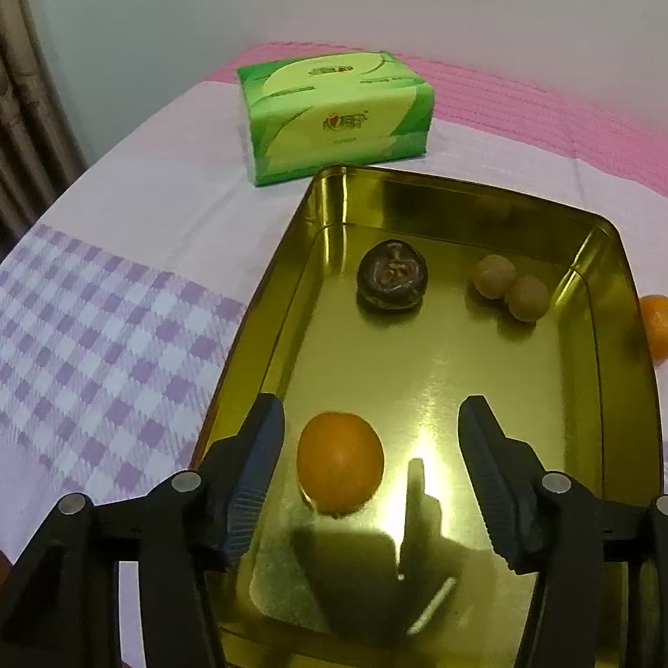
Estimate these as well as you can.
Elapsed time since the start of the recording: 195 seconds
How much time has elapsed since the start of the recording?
195 seconds

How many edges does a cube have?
A cube has twelve edges.

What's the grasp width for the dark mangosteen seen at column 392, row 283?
The dark mangosteen seen at column 392, row 283 has a width of 3.7 cm.

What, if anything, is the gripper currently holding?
Nothing; the gripper is open.

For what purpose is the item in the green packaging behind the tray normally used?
It normally supplies tissues for wiping hands, faces or surfaces.

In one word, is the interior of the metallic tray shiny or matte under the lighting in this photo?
Shiny

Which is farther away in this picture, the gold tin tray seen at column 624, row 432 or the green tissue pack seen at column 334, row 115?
Of the gold tin tray seen at column 624, row 432 and the green tissue pack seen at column 334, row 115, the one farther from the camera is the green tissue pack.

